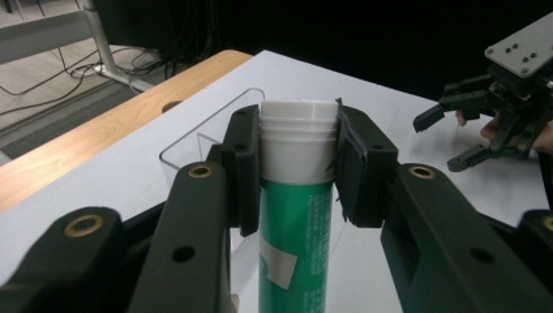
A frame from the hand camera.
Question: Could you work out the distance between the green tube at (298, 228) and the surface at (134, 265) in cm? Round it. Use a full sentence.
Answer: The surface at (134, 265) lies at a distance from the green tube at (298, 228) of about 5 centimeters.

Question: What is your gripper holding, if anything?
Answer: A green tube with a white top.

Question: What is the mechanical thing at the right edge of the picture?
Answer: It is another gripper with dark fingers and a light grey plate.

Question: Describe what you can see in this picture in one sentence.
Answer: A dark gripper holds a green tube with a white top over a white-covered wooden table, with a clear plastic container behind it and another gripper at the right.

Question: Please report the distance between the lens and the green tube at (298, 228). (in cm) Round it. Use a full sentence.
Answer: The depth at the green tube at (298, 228) is 10 centimeters.

